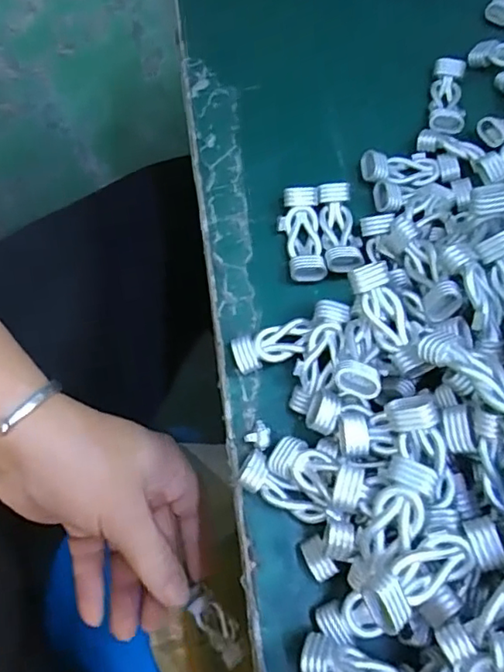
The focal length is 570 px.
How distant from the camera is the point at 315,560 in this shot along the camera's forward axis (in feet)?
0.683

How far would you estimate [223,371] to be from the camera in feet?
0.792

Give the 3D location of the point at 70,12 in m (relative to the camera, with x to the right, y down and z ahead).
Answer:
(-0.450, -0.800, 1.338)

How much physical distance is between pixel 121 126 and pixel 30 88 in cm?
25.3

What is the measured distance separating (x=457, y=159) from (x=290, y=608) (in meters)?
0.205

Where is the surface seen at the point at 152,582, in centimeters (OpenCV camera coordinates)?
(-4.6, 11.3, 26.9)

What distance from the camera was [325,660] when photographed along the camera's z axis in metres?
0.193

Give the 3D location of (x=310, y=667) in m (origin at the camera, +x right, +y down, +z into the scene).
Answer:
(0.018, 0.105, 0.192)

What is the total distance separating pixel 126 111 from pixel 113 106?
0.033 meters

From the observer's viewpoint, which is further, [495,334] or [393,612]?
[495,334]

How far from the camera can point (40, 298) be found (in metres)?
0.485

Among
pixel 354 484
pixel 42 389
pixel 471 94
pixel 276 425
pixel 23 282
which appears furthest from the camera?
pixel 23 282

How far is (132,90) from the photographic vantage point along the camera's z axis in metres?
1.200

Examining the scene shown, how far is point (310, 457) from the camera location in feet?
0.703

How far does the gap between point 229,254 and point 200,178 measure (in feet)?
0.145

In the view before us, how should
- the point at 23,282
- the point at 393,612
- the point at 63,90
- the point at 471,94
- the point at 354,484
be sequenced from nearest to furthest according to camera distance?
the point at 393,612 < the point at 354,484 < the point at 471,94 < the point at 23,282 < the point at 63,90

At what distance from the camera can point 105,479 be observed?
0.252 m

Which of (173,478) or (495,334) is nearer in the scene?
(495,334)

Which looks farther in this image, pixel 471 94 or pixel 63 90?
pixel 63 90

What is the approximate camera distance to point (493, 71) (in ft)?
0.964

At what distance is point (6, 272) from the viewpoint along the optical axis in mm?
456

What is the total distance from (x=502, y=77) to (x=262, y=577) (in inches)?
10.20

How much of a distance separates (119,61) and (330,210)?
1.213 m
